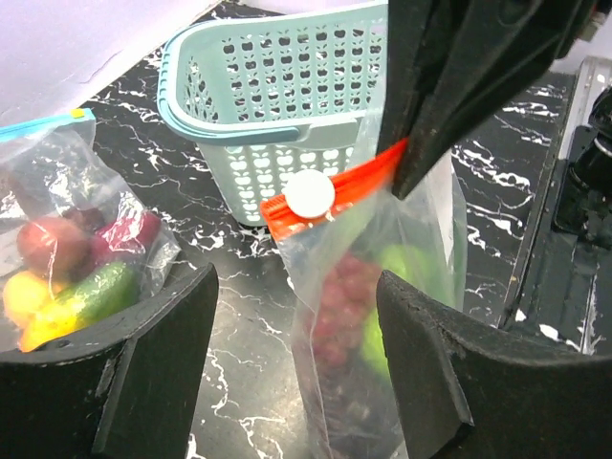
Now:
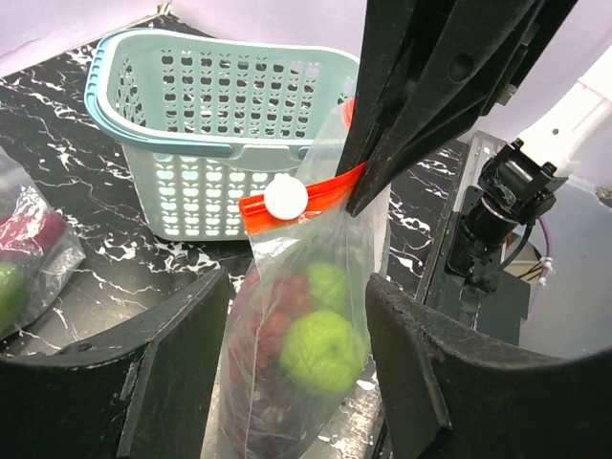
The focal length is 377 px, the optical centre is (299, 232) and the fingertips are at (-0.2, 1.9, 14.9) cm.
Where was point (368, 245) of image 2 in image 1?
[430, 223]
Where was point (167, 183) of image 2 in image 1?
[242, 173]
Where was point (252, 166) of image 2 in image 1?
[321, 145]
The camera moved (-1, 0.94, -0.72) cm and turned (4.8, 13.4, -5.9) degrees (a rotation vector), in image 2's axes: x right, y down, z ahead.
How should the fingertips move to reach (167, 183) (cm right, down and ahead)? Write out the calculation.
In image 1: (242, 173)
Lens distortion: small
Corrected for the turn = (242, 173) rotated by (-4.8, -13.4, 5.9) degrees = (153, 192)
Parallax in x = 153 − 167 = -14 px
Pixels from centre = 153 − 299 = -146 px
Depth = (focal length × move right − pixels from centre × move ahead) ÷ parallax = (377 × (-1) − (-146) × (-0.72)) ÷ (-14) = (-377 − 105.12) ÷ (-14) = -482.12 ÷ (-14) = 34.4 cm
Right of the camera = (x − centre x) × depth ÷ focal length = (167 − 299) × 34.4 ÷ 377 = -12.0 cm
Down from the camera = (y − centre y) × depth ÷ focal length = (183 − 232) × 34.4 ÷ 377 = -4.5 cm
Offset = (right, down, depth) − fingertips = (-12.0, -4.5, 34.4) − (-0.2, 1.9, 14.9) = (-11.8, -6.4, 19.5) cm
Between the fingers? no
